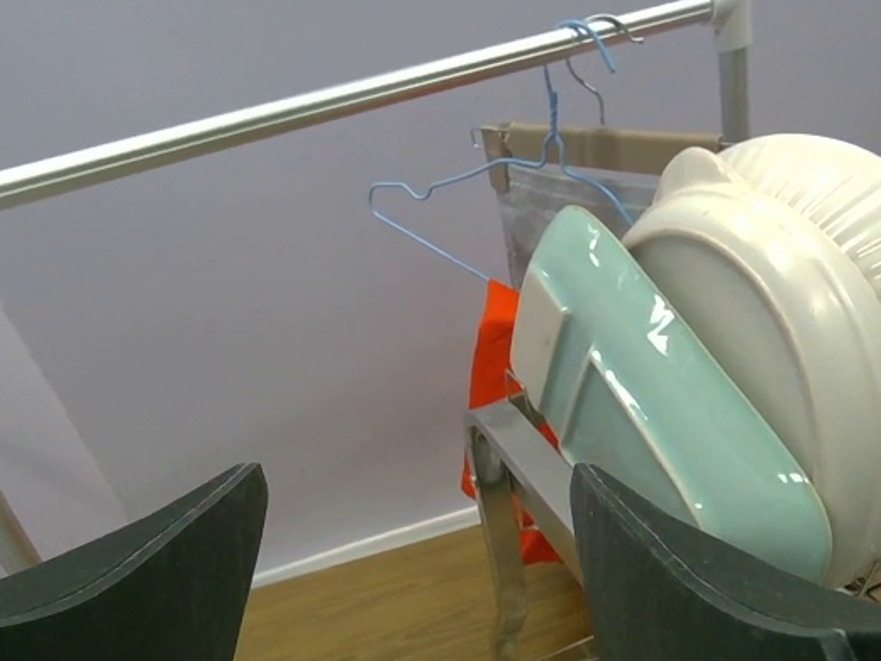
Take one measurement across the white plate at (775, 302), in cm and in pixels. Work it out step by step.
Real size ≈ 5.5 cm
Edges: (736, 384), (876, 301)
Size in the image = √((876 - 736)² + (384 - 301)²) = 163 px
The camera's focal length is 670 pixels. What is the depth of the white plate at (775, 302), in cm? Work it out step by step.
Depth = focal length · real size / size in the image = 670 · 5.5 / 163 = 22.6 cm
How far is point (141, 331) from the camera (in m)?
0.69
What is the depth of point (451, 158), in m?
0.68
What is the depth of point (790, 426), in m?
0.24
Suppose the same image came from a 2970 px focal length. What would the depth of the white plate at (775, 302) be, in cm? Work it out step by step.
Depth = focal length · real size / size in the image = 2970 · 5.5 / 163 = 100.2 cm
